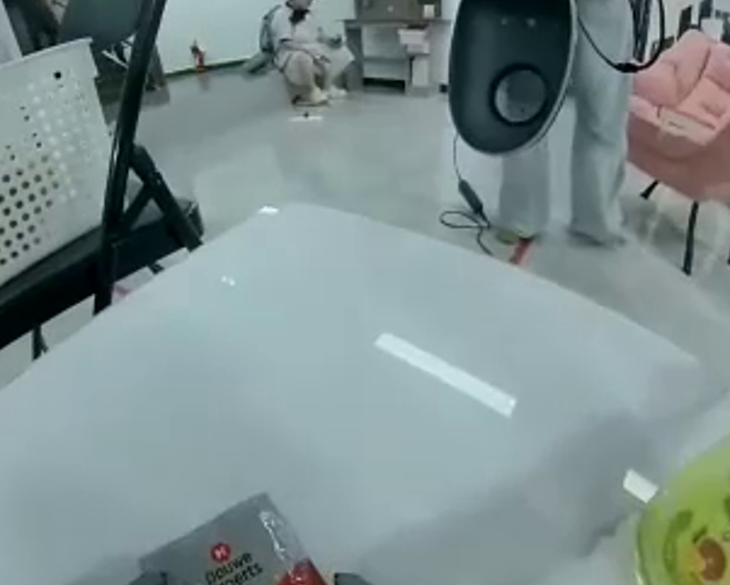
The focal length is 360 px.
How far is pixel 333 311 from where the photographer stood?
0.744 feet

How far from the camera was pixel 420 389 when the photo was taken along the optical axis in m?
0.183

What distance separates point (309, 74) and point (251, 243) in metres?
3.387

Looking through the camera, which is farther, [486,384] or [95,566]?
[486,384]

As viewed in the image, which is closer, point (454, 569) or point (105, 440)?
point (454, 569)

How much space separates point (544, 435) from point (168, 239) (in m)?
0.443

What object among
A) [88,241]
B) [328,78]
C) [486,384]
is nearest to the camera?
[486,384]

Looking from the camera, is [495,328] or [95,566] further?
[495,328]

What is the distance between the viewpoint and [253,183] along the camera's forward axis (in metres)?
1.685

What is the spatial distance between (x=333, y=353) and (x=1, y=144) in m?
0.387

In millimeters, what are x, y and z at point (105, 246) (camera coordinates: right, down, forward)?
(-273, -66, 342)

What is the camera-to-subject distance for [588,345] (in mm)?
219

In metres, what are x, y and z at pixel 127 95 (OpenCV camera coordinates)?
(-0.216, -0.212, 0.313)

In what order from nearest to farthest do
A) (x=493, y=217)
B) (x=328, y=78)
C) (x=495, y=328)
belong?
(x=495, y=328) < (x=493, y=217) < (x=328, y=78)

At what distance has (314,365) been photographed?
0.191m

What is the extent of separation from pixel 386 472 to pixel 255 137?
2.593m

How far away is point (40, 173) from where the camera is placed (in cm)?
30.2

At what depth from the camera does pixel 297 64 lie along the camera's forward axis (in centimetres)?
303.2

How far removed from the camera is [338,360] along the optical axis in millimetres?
195

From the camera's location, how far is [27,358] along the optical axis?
0.741m

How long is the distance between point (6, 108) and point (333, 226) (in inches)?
13.48

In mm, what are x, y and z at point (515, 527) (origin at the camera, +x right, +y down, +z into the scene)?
(66, 88, 130)

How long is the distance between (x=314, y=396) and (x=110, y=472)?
0.107 m
